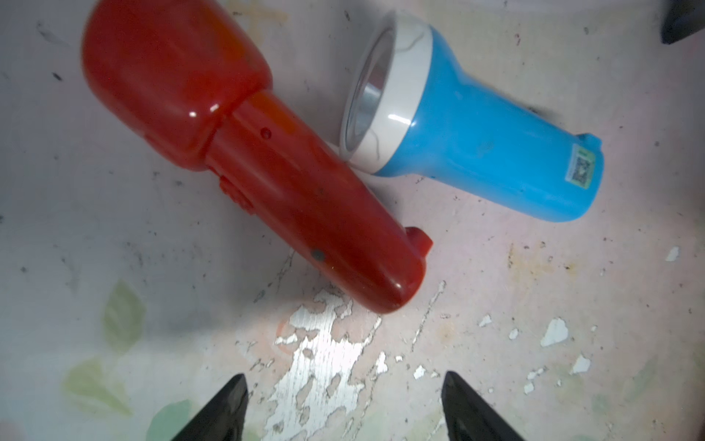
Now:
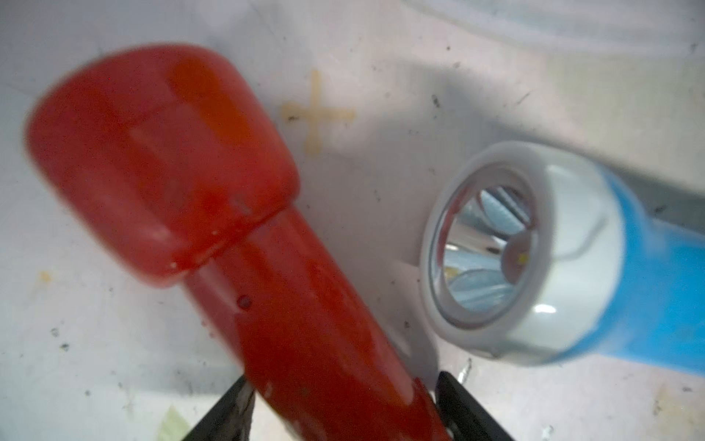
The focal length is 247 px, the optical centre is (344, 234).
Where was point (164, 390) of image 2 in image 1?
[109, 262]
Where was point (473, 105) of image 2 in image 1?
[374, 22]
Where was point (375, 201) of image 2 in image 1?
[305, 89]
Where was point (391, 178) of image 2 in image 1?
[317, 72]
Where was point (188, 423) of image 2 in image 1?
[134, 296]
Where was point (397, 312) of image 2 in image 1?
hidden
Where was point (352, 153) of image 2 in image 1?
[285, 48]
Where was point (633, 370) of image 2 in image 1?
[493, 233]
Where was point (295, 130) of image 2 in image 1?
[237, 23]
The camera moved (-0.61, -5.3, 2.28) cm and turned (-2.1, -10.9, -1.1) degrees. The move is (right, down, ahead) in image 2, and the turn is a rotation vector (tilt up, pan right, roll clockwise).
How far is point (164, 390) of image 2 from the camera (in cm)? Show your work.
In image 1: (109, 262)
Lens distortion: small, but non-square pixels can throw off triangulation
Estimated depth ≈ 9.8 cm
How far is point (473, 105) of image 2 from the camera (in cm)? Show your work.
In image 1: (374, 22)
Lens distortion: small, but non-square pixels can throw off triangulation
Estimated depth ≈ 7.9 cm
